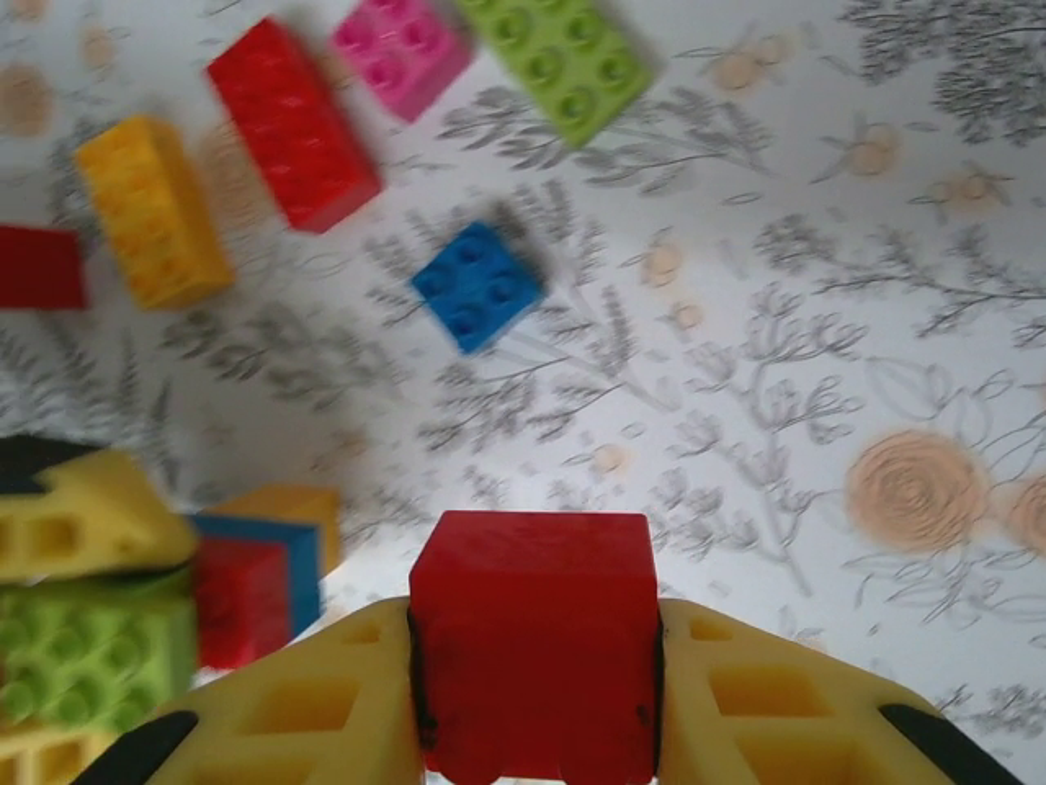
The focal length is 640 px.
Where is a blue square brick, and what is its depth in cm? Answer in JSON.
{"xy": [476, 287], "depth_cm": 20.4}
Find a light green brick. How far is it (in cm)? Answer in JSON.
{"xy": [559, 56], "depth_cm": 19.6}
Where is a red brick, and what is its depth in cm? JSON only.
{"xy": [535, 656], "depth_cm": 7.9}
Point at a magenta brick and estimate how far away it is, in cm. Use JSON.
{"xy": [401, 49], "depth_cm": 19.9}
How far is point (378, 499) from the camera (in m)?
0.244
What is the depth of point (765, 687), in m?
0.072
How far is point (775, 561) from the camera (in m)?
0.212
